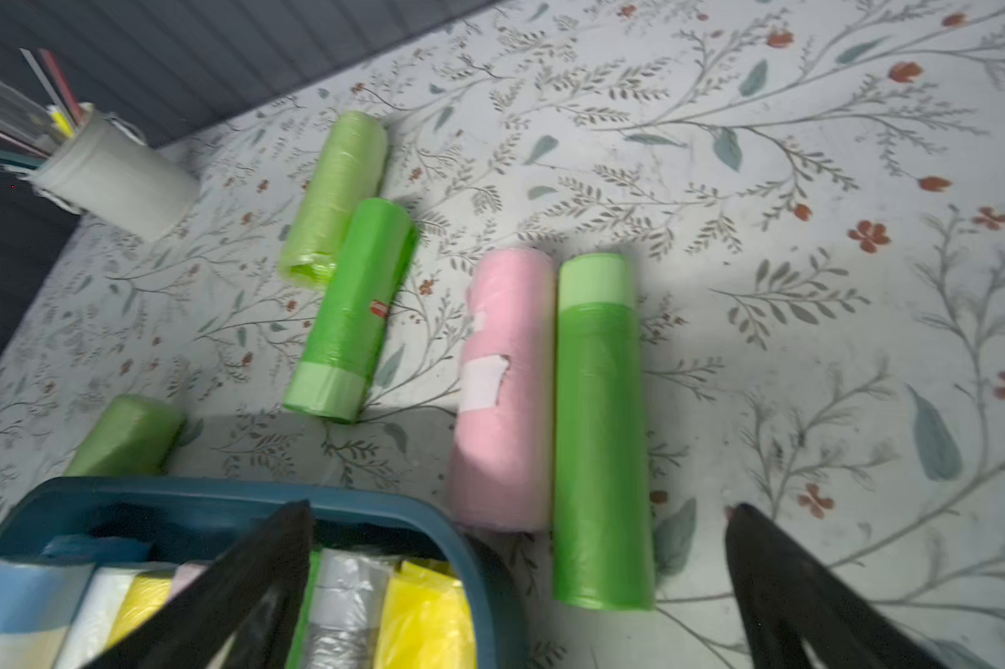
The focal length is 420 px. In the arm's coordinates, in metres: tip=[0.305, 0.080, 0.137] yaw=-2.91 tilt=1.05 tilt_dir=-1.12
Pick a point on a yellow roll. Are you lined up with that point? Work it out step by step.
Yellow roll: pixel (147, 595)
Going straight down, the gripper lands at: (604, 543)
Error right in the picture ≈ -0.252 m
Error up in the picture ≈ -0.022 m
Picture right, in the arm's axes = (cos(yaw), sin(yaw)) = (cos(-2.91), sin(-2.91)) = (-0.973, -0.230)
Picture up, in the arm's axes = (-sin(yaw), cos(yaw)) = (0.230, -0.973)
Move = error right * picture right + error up * picture up = -0.252 * (-0.973, -0.230) + (-0.022) * (0.230, -0.973) = (0.240, 0.079) m
Goal = tip + move = (0.305, 0.080) + (0.240, 0.079) = (0.545, 0.159) m
Length of the move = sqrt(0.240^2 + 0.079^2) = 0.253 m
Lined up (within 0.02 m)? 0.253 >= 0.02, so no
